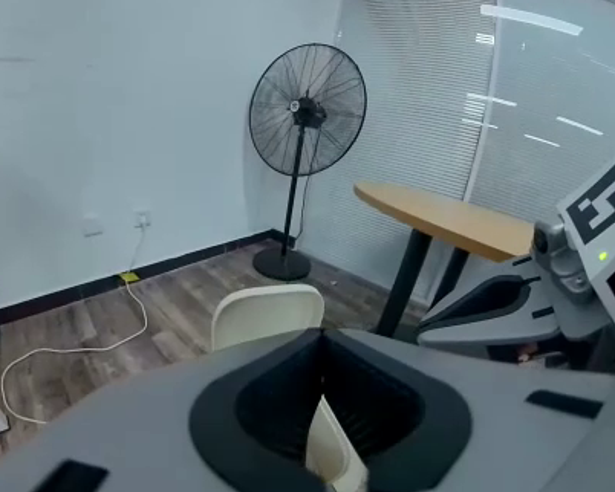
Depth of the standing fan at 308,115 from the viewer?
1.26 metres

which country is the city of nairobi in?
nairobi is in kenya.

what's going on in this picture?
it's a gripper's-eye view of an indoor room with a black standing fan in the corner, a wooden-topped table, a pale chair and a white cable on the floor.

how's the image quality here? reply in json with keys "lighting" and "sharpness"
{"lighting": "indoor, fairly even with a cool tint", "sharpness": "a bit soft"}

Any idea how far the surface at 496,81 is from the standing fan at 308,115?
1.21 metres

Report the depth value at the surface at 153,294.
1.18 metres

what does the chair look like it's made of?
it looks like it's made of plastic.

Less than 2 metres between the lens and the surface at 335,101?
yes

